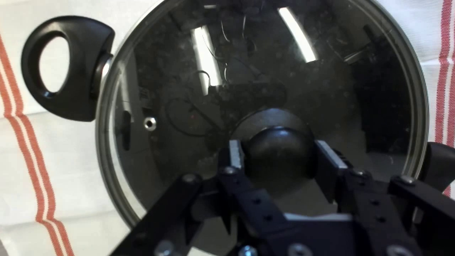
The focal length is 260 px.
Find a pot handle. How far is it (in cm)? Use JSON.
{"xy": [87, 34], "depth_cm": 19.8}
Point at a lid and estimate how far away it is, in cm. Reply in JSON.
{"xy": [231, 68], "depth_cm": 19.6}
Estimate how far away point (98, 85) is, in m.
0.214
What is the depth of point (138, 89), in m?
0.200
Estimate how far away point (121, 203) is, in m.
0.217
